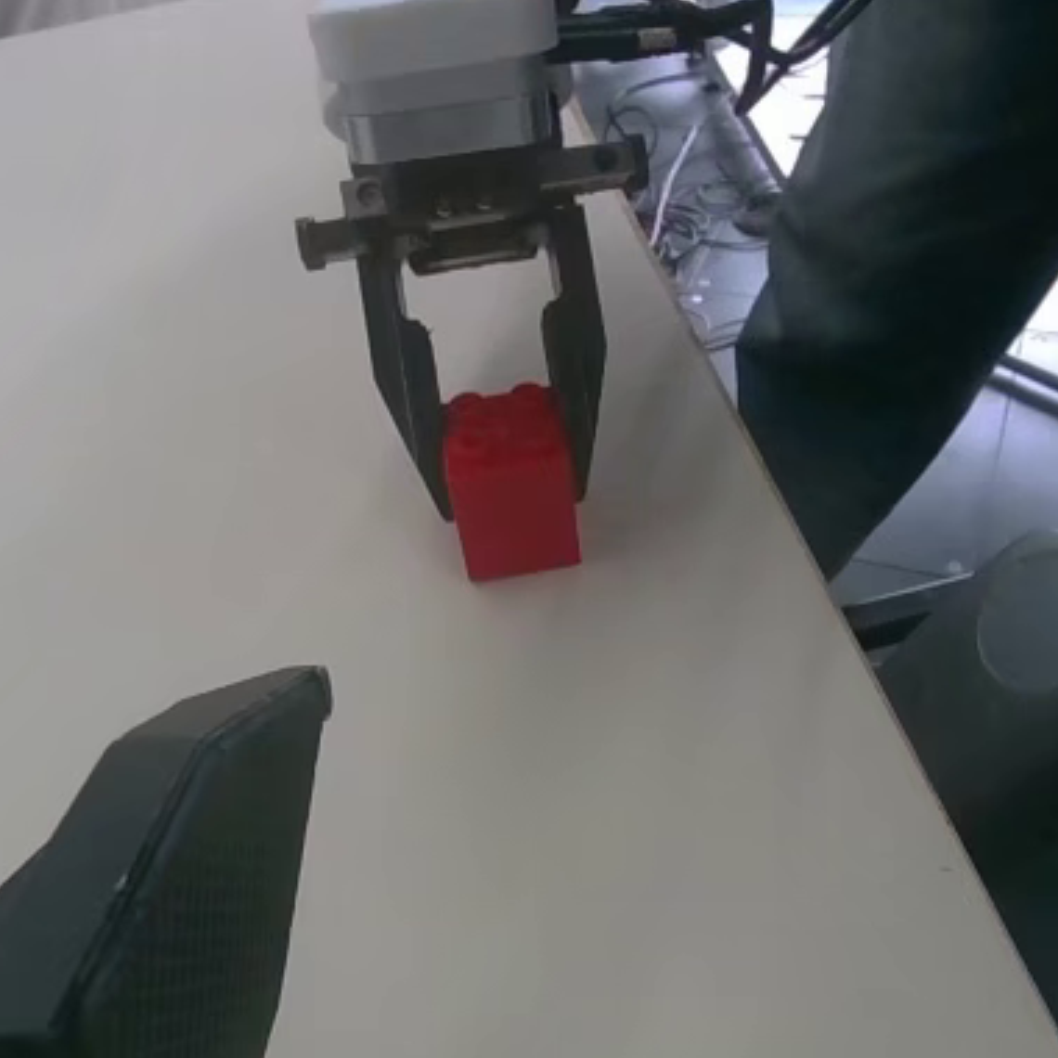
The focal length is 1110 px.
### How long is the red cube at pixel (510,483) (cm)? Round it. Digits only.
5

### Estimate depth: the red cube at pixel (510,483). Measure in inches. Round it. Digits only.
12

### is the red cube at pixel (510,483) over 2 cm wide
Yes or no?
Yes

